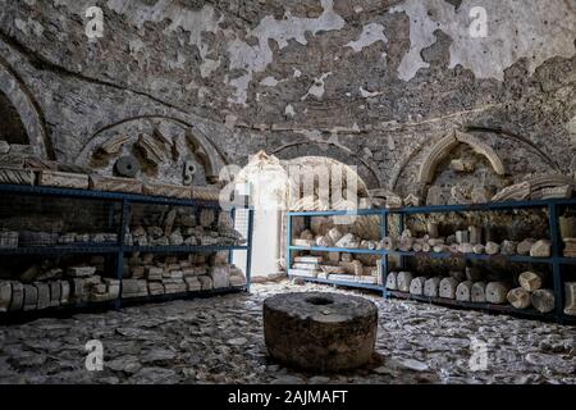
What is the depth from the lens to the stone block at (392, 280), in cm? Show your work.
Edges: (391, 271), (391, 290)
Physical size across the line of sight ~ 37.5 cm
Size in the image = 290 - 271 = 19 px
Focal length ~ 330 px
Distance from the camera = focal length * physical size / size in the image = 330 * 37.5 / 19 = 651.3 cm
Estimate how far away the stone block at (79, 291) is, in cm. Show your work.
Edges: (80, 277), (80, 302)
Physical size across the line of sight ~ 35.5 cm
Size in the image = 302 - 277 = 25 px
Distance from the camera = focal length * physical size / size in the image = 330 * 35.5 / 25 = 468.6 cm
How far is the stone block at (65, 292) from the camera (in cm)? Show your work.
Edges: (65, 280), (65, 303)
Physical size across the line of sight ~ 32.8 cm
Size in the image = 303 - 280 = 23 px
Distance from the camera = focal length * physical size / size in the image = 330 * 32.8 / 23 = 470.6 cm
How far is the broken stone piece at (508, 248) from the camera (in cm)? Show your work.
Edges: (500, 247), (516, 247)
Physical size across the line of sight ~ 27.0 cm
Size in the image = 516 - 500 = 16 px
Distance from the camera = focal length * physical size / size in the image = 330 * 27.0 / 16 = 556.9 cm
